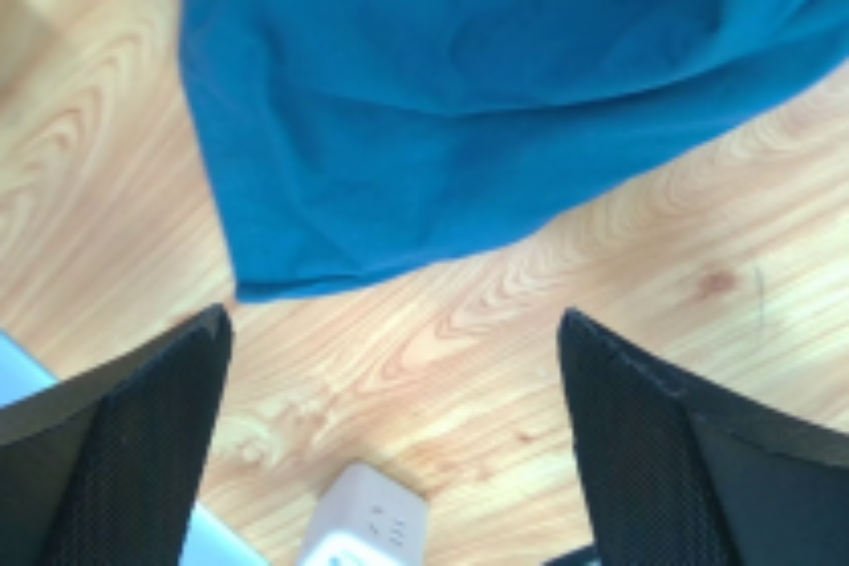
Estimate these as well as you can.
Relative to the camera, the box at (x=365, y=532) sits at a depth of 0.32 meters.
